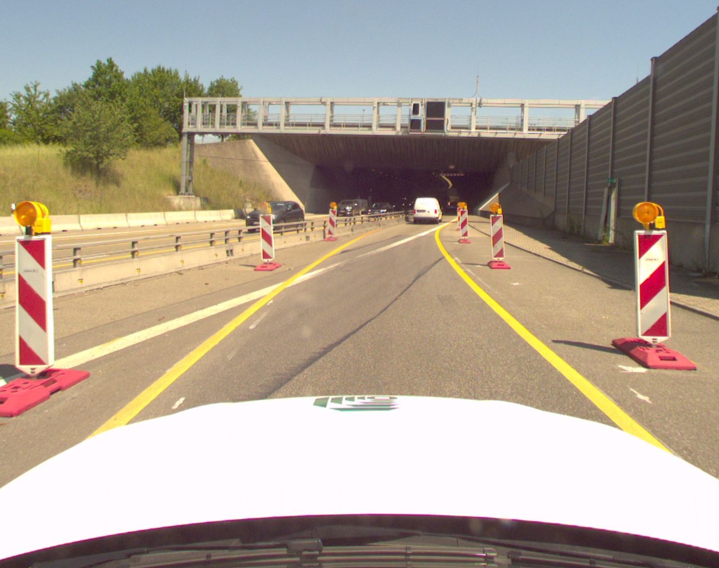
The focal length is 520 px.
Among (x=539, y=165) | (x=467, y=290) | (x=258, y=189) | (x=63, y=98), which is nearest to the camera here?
(x=467, y=290)

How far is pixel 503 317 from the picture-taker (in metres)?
7.07

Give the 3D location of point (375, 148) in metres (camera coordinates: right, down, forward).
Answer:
(1.74, -15.26, 57.49)

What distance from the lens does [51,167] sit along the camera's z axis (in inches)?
1274

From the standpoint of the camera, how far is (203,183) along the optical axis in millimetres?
47120

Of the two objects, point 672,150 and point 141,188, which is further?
point 141,188

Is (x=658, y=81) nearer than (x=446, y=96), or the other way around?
(x=658, y=81)

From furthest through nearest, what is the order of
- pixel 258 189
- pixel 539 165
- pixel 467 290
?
pixel 258 189 > pixel 539 165 > pixel 467 290

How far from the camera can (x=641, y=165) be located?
15.9 meters

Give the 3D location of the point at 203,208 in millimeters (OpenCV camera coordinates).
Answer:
(-11867, -5658, 38424)

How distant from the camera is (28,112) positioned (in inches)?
1491

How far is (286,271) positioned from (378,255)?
3.92m

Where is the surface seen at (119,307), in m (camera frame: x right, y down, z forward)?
(-3.52, 0.32, 7.62)

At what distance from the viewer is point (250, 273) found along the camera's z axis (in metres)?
11.6

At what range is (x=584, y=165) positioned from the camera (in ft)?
77.3

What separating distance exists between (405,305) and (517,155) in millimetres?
52199

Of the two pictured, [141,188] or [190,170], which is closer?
[141,188]

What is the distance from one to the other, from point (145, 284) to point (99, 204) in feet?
79.9

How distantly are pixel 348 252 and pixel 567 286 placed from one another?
733 centimetres

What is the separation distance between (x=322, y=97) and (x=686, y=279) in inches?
1246

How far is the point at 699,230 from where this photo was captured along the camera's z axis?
11.2 metres

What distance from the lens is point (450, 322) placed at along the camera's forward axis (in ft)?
22.3

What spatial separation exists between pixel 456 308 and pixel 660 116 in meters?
10.9
